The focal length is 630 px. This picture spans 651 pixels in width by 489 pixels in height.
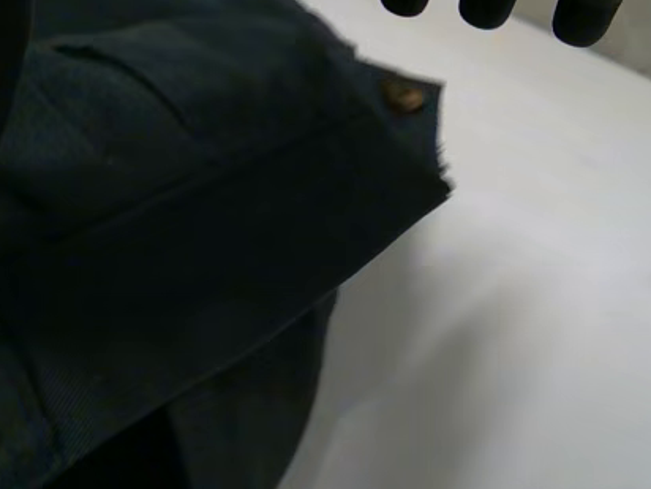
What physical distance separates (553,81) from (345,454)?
0.424 metres

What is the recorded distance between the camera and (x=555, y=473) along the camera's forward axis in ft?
0.705

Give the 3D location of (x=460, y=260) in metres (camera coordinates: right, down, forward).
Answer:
(0.062, 0.007, 0.294)

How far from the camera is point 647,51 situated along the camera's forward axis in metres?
0.604

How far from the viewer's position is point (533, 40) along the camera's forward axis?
61.6 cm

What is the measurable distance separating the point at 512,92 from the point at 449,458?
34.4cm

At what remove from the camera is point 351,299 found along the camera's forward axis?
0.256m

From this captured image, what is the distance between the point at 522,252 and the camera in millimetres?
310

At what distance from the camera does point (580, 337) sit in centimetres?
27.2

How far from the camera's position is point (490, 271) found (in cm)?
29.3

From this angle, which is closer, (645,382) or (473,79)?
(645,382)

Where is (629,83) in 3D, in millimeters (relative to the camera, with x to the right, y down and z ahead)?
(277, -148, 580)

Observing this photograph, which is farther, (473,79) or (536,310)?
(473,79)

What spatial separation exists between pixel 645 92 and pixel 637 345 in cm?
37.6

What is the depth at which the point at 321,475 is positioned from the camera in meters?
0.194

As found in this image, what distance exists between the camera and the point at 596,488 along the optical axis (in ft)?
0.703

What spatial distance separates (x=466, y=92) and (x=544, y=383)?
268 mm

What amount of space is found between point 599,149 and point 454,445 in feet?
0.959

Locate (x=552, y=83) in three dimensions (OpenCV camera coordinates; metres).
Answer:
(0.187, -0.134, 0.524)

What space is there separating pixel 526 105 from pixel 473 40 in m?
0.130
